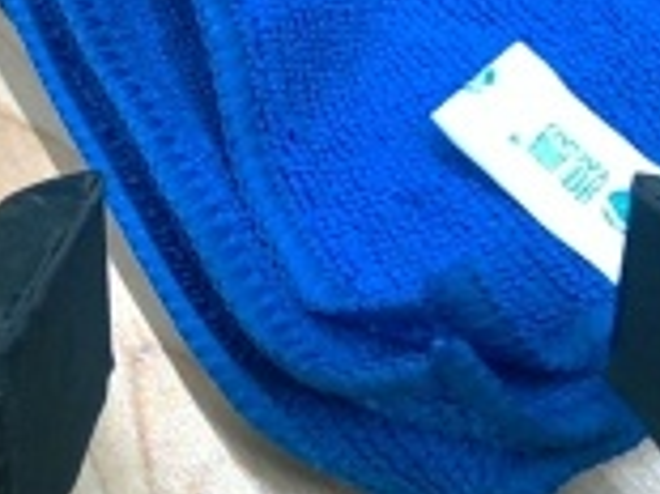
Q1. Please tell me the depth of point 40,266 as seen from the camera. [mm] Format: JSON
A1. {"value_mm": 76}

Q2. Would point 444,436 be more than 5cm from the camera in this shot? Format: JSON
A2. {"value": true}

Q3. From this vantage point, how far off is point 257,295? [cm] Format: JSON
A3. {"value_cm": 12.3}

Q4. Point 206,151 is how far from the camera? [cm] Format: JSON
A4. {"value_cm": 13.3}

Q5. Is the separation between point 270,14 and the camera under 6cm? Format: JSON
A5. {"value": false}

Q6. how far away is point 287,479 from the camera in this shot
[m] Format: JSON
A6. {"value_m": 0.124}

